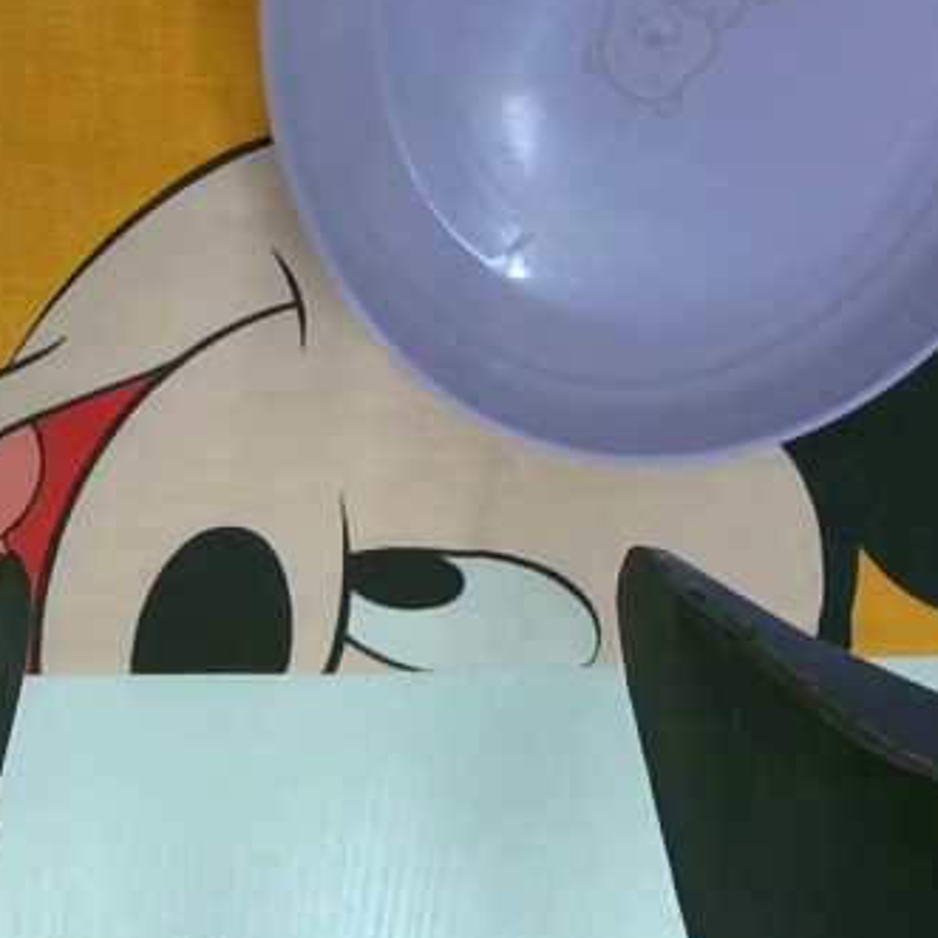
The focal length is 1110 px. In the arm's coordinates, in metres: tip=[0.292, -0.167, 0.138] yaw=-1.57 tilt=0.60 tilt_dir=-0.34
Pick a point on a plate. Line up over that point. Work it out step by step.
Plate: pixel (690, 75)
Spot straight below the gripper: (211, 370)
Gap right in the picture ≈ 0.113 m
Gap up in the picture ≈ 0.065 m
Picture right, in the arm's axes = (cos(yaw), sin(yaw)) = (cos(-1.57), sin(-1.57)) = (0.001, -1.000)
Picture up, in the arm's axes = (-sin(yaw), cos(yaw)) = (1.000, 0.001)
Move = gap right · picture right + gap up · picture up = 0.113 · (0.001, -1.000) + 0.065 · (1.000, 0.001) = (0.065, -0.113) m
Goal = tip + move = (0.292, -0.167) + (0.065, -0.113) = (0.357, -0.280) m
Distance to move = √(0.065² + (-0.113)²) = 0.130 m
Lined up before the move (within 0.02 m)? 0.130 ≥ 0.02, so no
